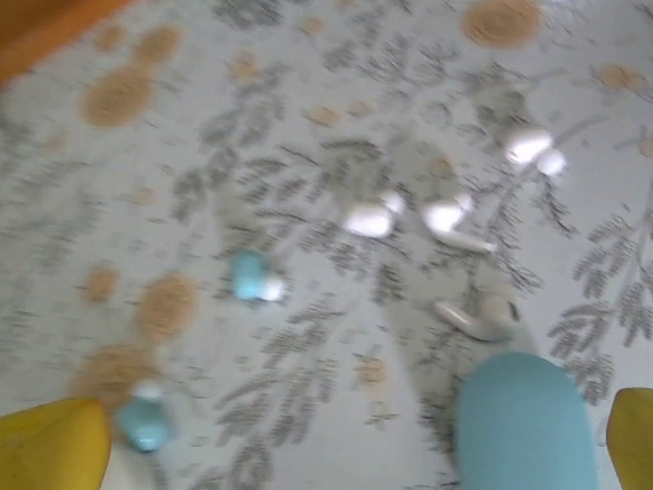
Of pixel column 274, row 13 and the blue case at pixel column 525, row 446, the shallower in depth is the blue case at pixel column 525, row 446.
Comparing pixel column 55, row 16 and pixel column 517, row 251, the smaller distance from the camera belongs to pixel column 517, row 251.
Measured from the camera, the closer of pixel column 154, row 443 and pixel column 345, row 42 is pixel column 154, row 443.
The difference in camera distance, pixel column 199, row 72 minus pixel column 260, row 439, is ten centimetres.
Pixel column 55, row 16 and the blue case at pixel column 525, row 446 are thirty-five centimetres apart.
